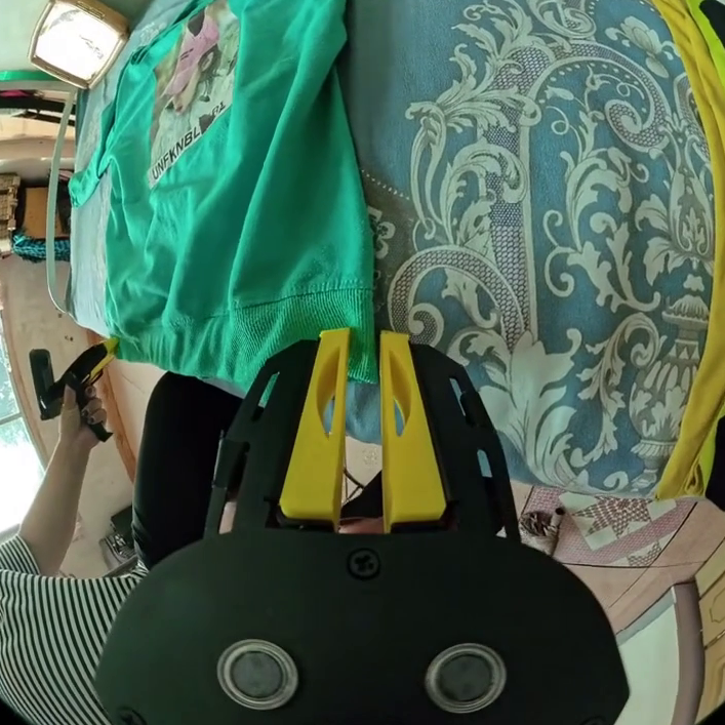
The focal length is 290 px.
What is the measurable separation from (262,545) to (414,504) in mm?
35

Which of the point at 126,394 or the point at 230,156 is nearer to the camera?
the point at 230,156

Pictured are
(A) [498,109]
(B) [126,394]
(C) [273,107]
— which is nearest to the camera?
(A) [498,109]

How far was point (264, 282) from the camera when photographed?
0.211 meters

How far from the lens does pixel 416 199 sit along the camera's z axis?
0.165 m

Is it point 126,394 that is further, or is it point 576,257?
point 126,394

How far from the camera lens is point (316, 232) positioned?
7.73 inches

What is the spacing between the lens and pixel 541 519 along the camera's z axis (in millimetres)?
726

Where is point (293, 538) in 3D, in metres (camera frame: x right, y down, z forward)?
(-0.013, 0.035, 0.050)

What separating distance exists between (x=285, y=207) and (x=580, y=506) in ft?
3.342

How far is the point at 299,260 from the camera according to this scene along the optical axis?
203mm

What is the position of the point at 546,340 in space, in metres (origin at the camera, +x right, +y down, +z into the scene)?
(0.108, -0.011, 0.148)

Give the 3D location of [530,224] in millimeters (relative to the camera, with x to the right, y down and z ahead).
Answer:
(97, -78, 137)

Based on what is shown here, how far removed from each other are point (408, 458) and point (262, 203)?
20.1cm

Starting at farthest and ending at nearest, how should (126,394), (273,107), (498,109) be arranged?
(126,394) → (273,107) → (498,109)

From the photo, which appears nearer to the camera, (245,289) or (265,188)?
(265,188)

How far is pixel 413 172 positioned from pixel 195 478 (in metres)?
0.438

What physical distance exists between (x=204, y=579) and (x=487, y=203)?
201 mm

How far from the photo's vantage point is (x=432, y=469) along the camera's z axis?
0.228 ft

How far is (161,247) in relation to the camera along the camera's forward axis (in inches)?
11.45

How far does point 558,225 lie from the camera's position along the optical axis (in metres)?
0.129

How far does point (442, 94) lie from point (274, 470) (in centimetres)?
22.6

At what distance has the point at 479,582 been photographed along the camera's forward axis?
43 mm
